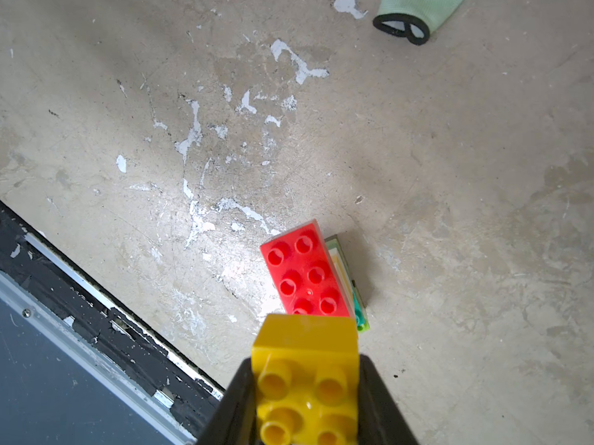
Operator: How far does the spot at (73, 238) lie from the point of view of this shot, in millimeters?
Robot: roughly 318 millimeters
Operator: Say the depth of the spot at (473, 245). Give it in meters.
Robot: roughly 0.258 meters
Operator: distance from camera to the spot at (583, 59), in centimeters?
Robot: roughly 22.6 centimeters
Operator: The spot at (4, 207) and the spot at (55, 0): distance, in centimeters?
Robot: roughly 22.3 centimeters
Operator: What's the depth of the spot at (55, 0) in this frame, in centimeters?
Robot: roughly 28.3 centimeters
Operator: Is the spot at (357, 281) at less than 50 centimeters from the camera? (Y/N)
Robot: Y
